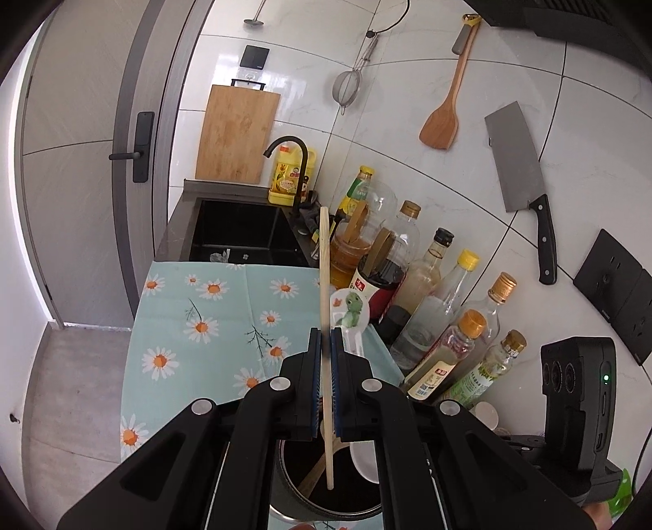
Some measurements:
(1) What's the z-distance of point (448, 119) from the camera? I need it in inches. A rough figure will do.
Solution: 15
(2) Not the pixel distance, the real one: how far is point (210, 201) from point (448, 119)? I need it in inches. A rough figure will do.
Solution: 31
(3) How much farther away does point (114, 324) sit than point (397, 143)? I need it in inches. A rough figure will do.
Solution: 20
